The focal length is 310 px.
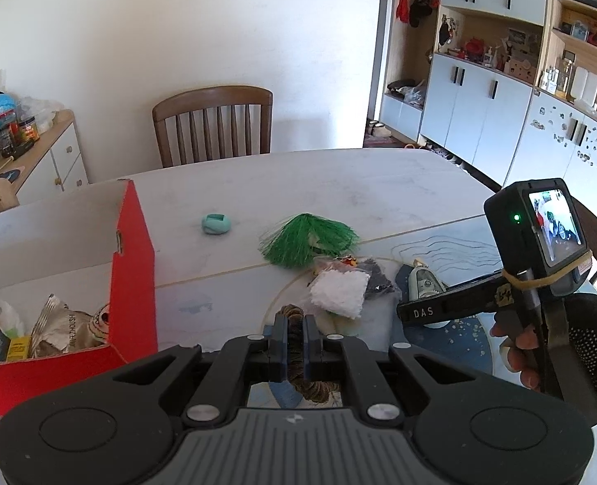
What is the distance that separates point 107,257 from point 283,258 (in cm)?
22.7

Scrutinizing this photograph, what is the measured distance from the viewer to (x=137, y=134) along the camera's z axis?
1045mm

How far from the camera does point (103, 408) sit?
0.05 meters

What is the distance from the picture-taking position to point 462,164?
2301 millimetres

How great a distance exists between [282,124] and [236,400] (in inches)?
52.76

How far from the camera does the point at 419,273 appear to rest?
1.130ft

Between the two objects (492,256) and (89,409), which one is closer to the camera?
(89,409)

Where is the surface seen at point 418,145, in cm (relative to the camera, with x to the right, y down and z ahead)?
(111.8, -90.6, 262.3)

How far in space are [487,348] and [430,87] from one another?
2635mm

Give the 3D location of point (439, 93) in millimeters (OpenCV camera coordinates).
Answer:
(1196, -1264, 2199)

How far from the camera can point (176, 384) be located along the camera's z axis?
72 millimetres

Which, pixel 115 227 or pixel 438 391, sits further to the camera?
pixel 115 227

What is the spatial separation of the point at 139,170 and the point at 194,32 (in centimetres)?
60.1

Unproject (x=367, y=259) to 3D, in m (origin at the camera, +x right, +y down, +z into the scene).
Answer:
(0.085, 0.020, 0.372)

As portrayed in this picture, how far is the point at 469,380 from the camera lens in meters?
0.07

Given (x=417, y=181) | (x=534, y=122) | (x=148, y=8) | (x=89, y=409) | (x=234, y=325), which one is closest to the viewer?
(x=89, y=409)

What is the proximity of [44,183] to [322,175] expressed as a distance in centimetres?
73.7

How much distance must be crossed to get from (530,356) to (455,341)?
117 mm

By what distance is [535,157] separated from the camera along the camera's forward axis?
1565mm

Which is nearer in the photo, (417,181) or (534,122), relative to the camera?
(417,181)

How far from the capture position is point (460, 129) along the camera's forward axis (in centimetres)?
212.8

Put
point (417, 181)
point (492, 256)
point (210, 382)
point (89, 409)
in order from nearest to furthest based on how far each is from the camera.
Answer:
point (89, 409), point (210, 382), point (492, 256), point (417, 181)

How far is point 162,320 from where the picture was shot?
29.2cm
